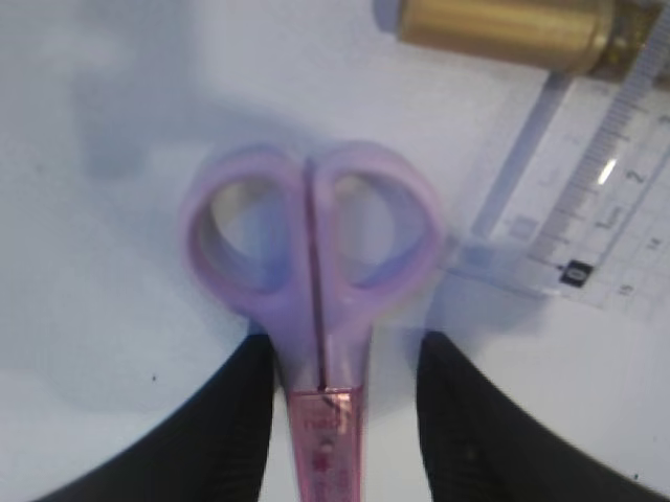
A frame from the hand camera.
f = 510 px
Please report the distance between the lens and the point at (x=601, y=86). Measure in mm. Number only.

96

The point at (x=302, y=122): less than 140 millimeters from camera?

yes

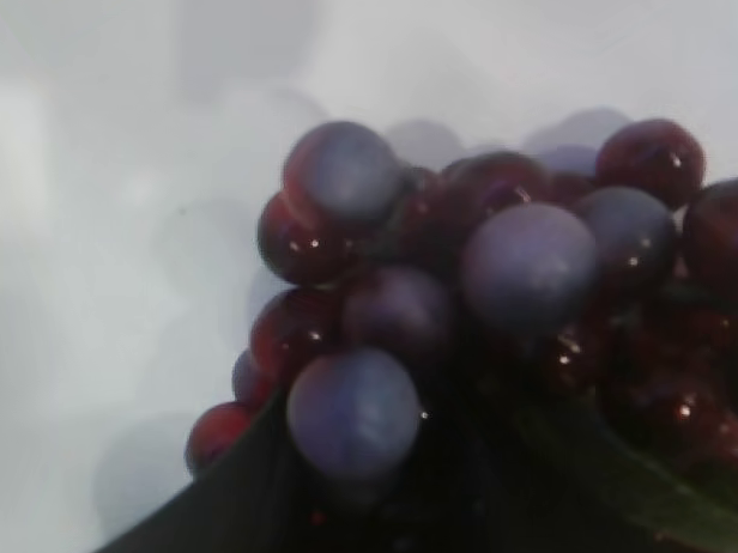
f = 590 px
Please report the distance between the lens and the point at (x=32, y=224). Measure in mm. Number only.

145

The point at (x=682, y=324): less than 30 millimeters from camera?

no

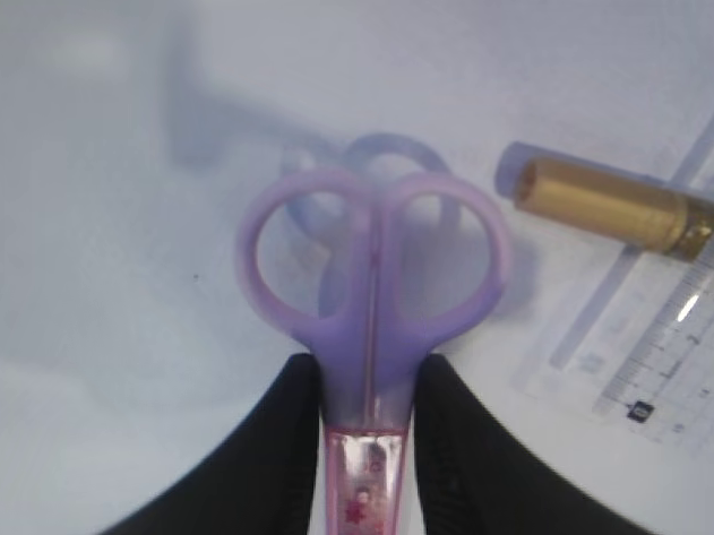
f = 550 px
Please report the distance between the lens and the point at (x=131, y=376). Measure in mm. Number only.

137

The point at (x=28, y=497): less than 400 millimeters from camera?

yes

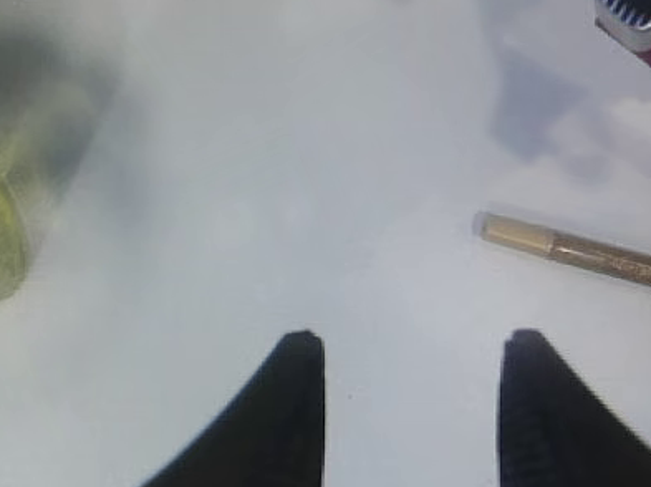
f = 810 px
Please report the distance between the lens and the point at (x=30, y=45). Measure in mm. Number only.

368

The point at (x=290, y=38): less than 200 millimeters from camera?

no

